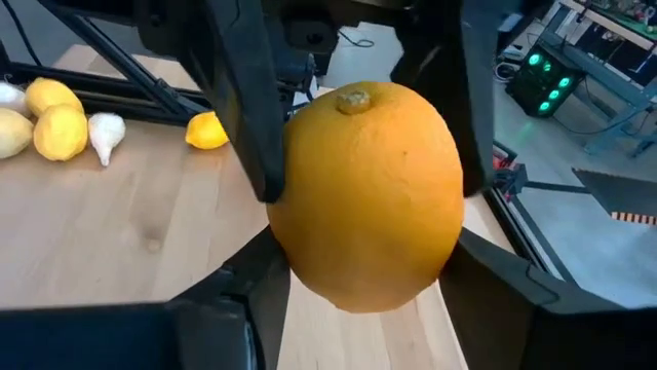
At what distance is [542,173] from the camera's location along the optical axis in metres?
2.401

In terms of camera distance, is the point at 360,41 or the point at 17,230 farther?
the point at 360,41

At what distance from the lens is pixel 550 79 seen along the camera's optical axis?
2925 mm

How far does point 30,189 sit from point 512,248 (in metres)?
0.629

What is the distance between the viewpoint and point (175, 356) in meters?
0.041

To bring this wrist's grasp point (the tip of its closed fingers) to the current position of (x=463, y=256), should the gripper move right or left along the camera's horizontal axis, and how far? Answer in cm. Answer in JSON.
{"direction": "right", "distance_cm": 2.4}

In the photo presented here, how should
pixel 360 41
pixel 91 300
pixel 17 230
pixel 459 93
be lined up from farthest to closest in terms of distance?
pixel 360 41 > pixel 17 230 > pixel 91 300 > pixel 459 93

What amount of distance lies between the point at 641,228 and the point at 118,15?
3050mm

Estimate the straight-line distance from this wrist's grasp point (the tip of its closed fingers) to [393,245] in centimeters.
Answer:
2.8

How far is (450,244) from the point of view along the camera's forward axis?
0.085m

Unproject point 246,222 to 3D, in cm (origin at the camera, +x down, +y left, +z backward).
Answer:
(4.8, 9.8, -41.1)

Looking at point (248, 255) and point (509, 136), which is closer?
point (248, 255)

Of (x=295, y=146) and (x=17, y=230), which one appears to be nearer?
(x=295, y=146)

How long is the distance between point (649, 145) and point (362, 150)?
402.0cm

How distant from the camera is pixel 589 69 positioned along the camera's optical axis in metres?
2.799

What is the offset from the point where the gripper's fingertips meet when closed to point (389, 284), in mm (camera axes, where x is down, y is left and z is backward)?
(8, -6, 21)

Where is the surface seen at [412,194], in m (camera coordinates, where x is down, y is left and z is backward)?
(0.003, -0.021, -0.080)

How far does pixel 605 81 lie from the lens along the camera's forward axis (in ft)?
8.910

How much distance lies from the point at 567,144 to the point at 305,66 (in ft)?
10.443

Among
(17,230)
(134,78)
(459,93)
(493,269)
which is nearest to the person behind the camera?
(493,269)

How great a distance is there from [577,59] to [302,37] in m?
3.666

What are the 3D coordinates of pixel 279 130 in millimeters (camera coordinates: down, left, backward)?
(-13, 12, -84)

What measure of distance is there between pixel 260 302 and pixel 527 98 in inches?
145.77

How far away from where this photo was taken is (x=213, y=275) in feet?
0.232

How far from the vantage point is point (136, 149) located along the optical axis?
44.6 cm

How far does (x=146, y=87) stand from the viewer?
17.97 inches

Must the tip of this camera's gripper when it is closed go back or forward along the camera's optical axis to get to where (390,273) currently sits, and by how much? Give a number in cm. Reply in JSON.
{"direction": "back", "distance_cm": 2.3}
